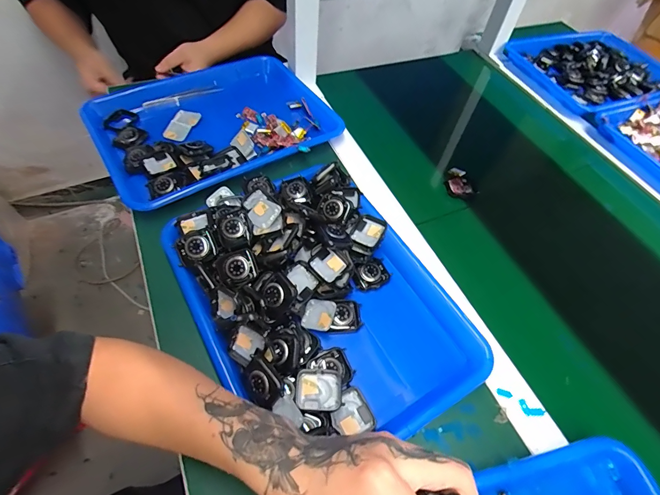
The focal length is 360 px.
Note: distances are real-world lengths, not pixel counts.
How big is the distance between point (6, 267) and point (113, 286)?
50.6cm

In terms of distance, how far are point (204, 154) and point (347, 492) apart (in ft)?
1.455

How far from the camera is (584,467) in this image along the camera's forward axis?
0.324 meters

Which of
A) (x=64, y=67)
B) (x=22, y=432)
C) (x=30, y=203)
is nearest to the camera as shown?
(x=22, y=432)

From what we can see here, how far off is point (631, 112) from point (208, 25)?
40.88 inches

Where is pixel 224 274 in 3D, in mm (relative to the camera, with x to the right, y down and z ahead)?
(-114, 29, 385)

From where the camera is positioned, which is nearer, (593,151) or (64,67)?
(593,151)

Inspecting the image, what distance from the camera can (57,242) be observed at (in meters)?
1.207

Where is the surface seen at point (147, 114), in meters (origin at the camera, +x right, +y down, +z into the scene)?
(-0.294, -0.214, 0.572)

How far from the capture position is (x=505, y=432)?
0.345 metres

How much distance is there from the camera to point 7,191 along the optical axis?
1.172 meters

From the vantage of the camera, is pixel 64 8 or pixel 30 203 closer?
pixel 64 8

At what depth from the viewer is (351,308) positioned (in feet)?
1.295

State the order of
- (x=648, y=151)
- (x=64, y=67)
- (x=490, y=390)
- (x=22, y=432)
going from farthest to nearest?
(x=64, y=67), (x=648, y=151), (x=490, y=390), (x=22, y=432)

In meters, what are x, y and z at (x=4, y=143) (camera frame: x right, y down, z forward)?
(-1.001, -0.320, 1.092)

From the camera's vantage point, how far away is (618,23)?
179.3 centimetres

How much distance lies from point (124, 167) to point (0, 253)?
431mm

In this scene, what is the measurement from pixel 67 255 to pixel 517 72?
1407 millimetres

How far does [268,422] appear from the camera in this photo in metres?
0.265

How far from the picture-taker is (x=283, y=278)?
367 mm

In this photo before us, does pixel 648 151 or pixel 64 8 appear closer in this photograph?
pixel 648 151

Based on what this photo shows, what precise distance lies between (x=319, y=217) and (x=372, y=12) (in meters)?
1.164

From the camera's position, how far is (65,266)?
46.53 inches
